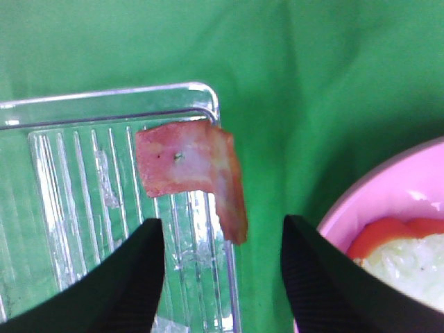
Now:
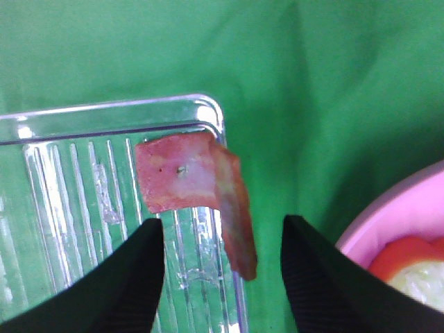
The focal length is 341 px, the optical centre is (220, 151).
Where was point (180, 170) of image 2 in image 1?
[177, 156]
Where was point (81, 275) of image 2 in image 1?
[81, 260]
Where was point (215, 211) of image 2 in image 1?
[209, 194]
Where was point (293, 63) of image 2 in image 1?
[282, 56]
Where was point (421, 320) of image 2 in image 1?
on the gripper
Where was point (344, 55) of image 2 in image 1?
[329, 49]
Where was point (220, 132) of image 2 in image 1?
[216, 117]
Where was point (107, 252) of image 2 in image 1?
[107, 236]
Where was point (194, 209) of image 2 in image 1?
[190, 194]
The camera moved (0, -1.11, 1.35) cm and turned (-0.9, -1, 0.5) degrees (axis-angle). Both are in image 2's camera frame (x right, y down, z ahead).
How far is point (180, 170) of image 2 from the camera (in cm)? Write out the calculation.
Match in image 1: (177, 156)
Lens distortion: small
Corrected for the turn = (177, 156) rotated by (0.9, 1, -0.5) degrees = (183, 151)
Disparity in y = 151 - 170 = -19 px
Pixels from centre = 151 - 151 = 0 px
Depth = (focal length * move down - pixels from centre * move ahead) / disparity = (341 * (-1.11) - 0 * 1.35) / (-19) = (-378.51 - 0) / (-19) = -378.51 / (-19) = 19.9 cm
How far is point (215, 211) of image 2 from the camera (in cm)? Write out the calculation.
Match in image 1: (209, 194)
Lens distortion: small
Corrected for the turn = (209, 194) rotated by (0.9, 1, -0.5) degrees = (215, 189)
Disparity in y = 189 - 211 = -22 px
Pixels from centre = 189 - 151 = 38 px
Depth = (focal length * move down - pixels from centre * move ahead) / disparity = (341 * (-1.11) - 38 * 1.35) / (-22) = (-378.51 - 51.3) / (-22) = -429.81 / (-22) = 19.5 cm
